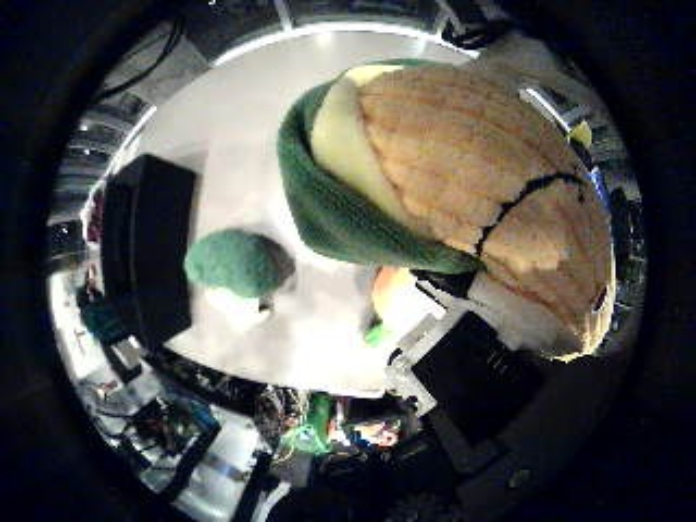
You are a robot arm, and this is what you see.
In this photo, of pixel 359,355 and pixel 240,231, the more distant one is pixel 359,355.
The distance from pixel 249,214 to pixel 322,309 is 21.2 centimeters.
The distance from the camera to pixel 227,142 is 24.7 centimeters.
From where the picture was taken, pixel 322,309 is about 26.8 centimeters away.
The estimated depth of pixel 249,214 from the camera is 25.9 centimeters.
Looking through the camera, pixel 290,251 is about 26.2 centimeters away.
